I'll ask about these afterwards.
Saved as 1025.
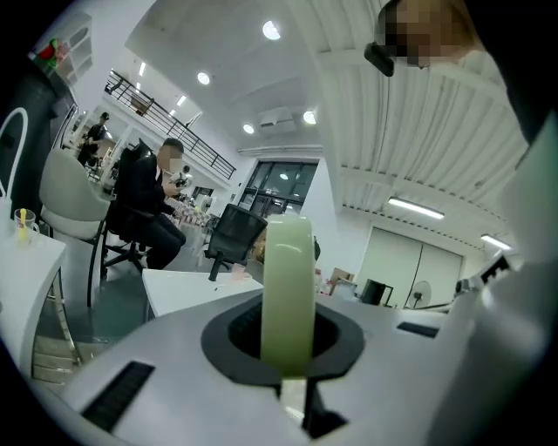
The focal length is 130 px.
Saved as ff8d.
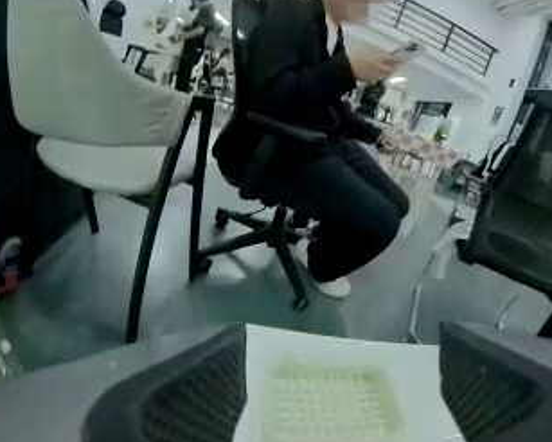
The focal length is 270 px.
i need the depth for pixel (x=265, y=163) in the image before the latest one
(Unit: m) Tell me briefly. 6.65 meters or so.
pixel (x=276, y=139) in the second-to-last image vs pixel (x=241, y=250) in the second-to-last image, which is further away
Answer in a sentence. Pixel (x=276, y=139) in the second-to-last image is further.
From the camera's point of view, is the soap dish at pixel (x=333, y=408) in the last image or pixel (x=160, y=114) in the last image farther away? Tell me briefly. Pixel (x=160, y=114) in the last image.
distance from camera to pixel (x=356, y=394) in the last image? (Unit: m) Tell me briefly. Close to 0.23 meters.
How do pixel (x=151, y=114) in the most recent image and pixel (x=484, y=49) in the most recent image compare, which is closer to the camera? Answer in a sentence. Pixel (x=151, y=114) in the most recent image is nearer the lens.
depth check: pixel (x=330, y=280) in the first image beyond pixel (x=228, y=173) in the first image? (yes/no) No
